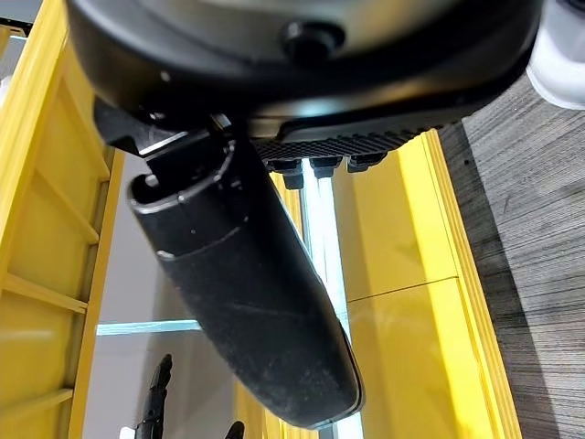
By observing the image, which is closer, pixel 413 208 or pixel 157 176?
pixel 157 176

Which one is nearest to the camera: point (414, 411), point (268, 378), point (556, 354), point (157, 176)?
point (157, 176)

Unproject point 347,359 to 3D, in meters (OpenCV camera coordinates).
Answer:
(0.019, 0.044, 0.093)

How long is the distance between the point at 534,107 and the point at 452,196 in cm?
24.7

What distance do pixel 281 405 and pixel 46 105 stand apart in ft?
1.741

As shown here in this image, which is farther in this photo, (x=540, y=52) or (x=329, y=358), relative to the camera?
(x=540, y=52)

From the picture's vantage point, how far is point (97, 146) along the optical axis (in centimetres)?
67.0

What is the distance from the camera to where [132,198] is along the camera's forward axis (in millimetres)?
60

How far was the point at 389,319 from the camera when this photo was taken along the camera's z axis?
74.3 centimetres

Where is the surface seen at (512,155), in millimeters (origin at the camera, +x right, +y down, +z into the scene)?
(507, -171, 628)

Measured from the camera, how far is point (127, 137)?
0.058 metres

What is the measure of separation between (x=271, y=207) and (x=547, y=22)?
0.343 meters

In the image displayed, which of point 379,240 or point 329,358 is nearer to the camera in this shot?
point 329,358

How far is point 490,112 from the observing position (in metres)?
0.674

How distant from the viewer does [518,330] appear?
24.01 inches

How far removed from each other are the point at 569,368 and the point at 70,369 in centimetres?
99.4

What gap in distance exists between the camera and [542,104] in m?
0.571

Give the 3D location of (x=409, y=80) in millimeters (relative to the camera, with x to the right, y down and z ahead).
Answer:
(22, -28, 52)

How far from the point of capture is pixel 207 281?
0.065m

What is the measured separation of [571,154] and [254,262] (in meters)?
0.738

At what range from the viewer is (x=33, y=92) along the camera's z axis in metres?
0.389

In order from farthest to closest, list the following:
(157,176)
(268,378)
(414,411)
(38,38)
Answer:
(414,411)
(38,38)
(268,378)
(157,176)

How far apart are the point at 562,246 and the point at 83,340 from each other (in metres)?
1.004
